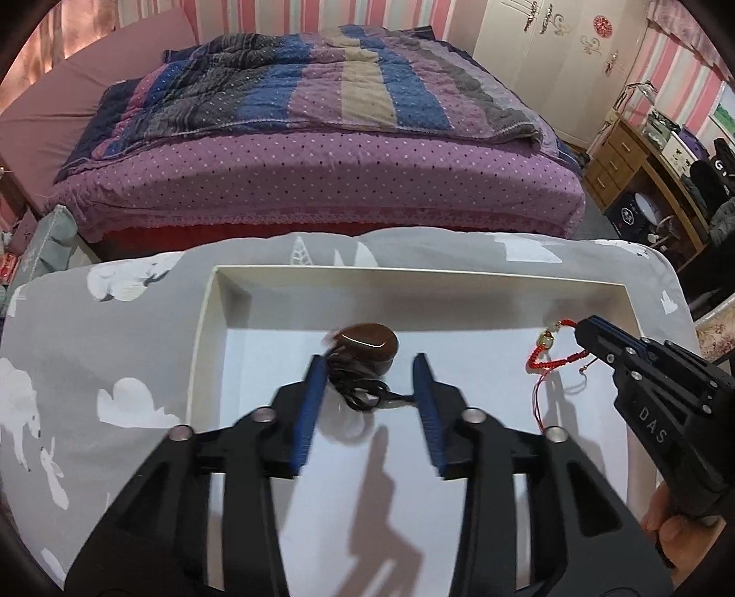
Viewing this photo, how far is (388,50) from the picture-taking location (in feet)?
3.664

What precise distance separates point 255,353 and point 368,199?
0.734 metres

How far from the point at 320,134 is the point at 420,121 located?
0.963 feet

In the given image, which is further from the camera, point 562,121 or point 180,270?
point 562,121

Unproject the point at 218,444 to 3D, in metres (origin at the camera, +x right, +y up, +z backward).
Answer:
(-0.043, -0.044, -0.065)

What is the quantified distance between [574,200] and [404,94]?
28.57 inches

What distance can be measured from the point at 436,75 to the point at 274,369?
4.325ft

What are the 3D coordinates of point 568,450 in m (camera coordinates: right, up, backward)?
(0.056, -0.044, -0.055)

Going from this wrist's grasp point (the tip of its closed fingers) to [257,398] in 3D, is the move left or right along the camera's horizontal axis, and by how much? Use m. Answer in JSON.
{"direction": "left", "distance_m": 0.061}

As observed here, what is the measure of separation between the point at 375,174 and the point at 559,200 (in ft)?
2.234

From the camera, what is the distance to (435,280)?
6.31 inches

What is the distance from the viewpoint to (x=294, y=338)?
164 millimetres

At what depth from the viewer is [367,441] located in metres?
0.141

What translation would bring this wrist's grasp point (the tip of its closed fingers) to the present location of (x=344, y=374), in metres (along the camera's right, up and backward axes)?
(-0.012, -0.008, -0.015)

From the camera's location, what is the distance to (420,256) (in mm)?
203

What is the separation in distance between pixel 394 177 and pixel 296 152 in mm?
283

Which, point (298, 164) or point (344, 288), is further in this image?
point (298, 164)

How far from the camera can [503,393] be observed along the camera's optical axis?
16.1 centimetres

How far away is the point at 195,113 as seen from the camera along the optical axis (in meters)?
0.662

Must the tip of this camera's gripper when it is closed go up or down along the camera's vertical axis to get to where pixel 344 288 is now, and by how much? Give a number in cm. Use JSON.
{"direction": "up", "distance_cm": 3.7}

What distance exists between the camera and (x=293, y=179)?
730 millimetres

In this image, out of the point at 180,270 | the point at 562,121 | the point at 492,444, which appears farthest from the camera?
the point at 562,121

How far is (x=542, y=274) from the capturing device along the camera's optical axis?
20.7 cm

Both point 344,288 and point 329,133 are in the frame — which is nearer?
point 344,288

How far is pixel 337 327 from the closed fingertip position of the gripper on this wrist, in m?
0.045

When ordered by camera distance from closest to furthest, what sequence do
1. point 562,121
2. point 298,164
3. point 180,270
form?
point 180,270 < point 298,164 < point 562,121

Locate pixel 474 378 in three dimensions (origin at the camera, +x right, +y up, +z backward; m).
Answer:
(0.068, -0.054, -0.164)
